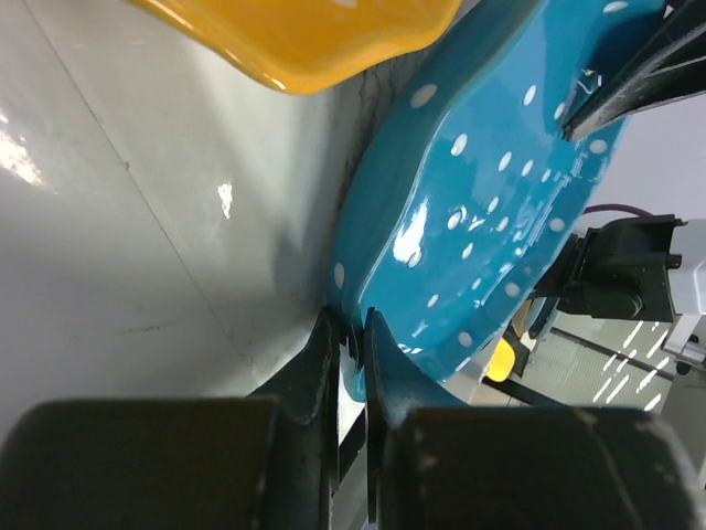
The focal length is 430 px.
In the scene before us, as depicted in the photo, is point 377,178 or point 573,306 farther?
point 573,306

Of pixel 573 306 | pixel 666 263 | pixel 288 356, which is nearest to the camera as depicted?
pixel 288 356

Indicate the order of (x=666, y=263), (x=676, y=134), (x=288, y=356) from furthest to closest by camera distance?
(x=676, y=134), (x=666, y=263), (x=288, y=356)

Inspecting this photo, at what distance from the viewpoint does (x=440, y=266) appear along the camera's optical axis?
0.207 meters

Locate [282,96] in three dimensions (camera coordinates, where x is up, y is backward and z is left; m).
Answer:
(0.038, -0.098, 0.017)

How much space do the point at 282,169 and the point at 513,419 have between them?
88 mm

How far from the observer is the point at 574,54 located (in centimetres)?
17.5

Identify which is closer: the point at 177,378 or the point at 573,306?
the point at 177,378

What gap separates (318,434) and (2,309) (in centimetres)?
5.3

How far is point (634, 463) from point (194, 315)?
89 mm

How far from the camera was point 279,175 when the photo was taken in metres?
0.107

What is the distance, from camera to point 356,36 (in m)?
0.075

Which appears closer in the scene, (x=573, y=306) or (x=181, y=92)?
(x=181, y=92)

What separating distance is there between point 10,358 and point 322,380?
0.173 ft

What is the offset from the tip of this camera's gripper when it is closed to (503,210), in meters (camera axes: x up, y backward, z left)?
(0.047, -0.071, -0.075)

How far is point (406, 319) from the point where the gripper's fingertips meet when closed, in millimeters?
65

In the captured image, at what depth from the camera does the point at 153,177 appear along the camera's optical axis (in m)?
0.077

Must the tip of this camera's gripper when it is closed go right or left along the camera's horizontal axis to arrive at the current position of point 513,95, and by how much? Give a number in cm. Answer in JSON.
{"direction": "right", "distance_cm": 6.0}

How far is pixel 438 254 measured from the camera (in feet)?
0.650

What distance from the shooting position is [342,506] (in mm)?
272

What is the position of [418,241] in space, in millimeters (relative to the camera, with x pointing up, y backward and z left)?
(10, -179, -25)

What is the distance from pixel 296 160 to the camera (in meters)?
0.110

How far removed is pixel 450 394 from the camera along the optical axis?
0.079 meters

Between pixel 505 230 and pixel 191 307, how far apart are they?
0.608ft

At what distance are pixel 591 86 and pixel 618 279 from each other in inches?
8.22

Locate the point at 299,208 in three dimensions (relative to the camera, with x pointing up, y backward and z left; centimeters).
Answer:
(1.6, -11.9, 1.6)

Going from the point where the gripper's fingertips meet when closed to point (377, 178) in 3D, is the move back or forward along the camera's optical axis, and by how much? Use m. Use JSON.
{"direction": "back", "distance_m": 0.026}
